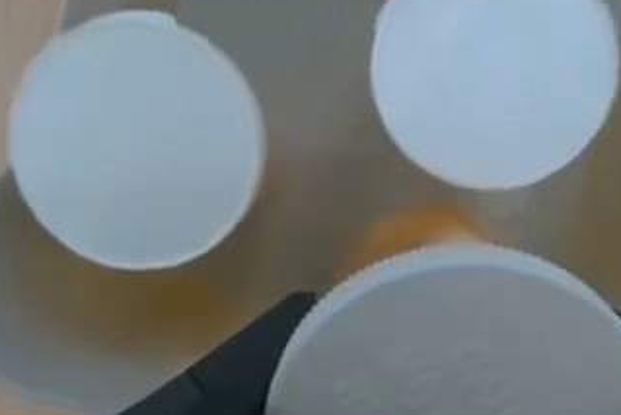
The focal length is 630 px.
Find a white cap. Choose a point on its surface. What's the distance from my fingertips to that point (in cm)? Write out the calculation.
Where the fingertips would meet: pixel (424, 334), depth ~ 10.9 cm
White cap: pixel (137, 129), depth ~ 11.1 cm
Ahead = object depth - fingertip depth = 11.1 - 10.9 = 0.2 cm
Right of the fingertips ~ -5.0 cm
Down from the fingertips ~ -3.6 cm
Straight-line distance = sqrt(ahead**2 + right**2 + down**2) = sqrt(0.2**2 + (-5.0)**2 + (-3.6)**2) = 6.2 cm
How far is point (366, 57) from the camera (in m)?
0.18
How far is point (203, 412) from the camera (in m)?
0.07
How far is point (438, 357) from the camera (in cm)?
6.9
